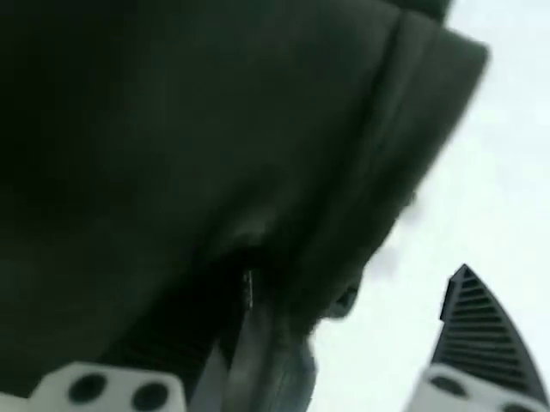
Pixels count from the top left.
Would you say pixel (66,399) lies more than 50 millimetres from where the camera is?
yes

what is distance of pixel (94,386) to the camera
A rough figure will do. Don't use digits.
seventy-three millimetres

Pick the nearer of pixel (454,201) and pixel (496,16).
pixel (496,16)

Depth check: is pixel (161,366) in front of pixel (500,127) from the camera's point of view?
yes

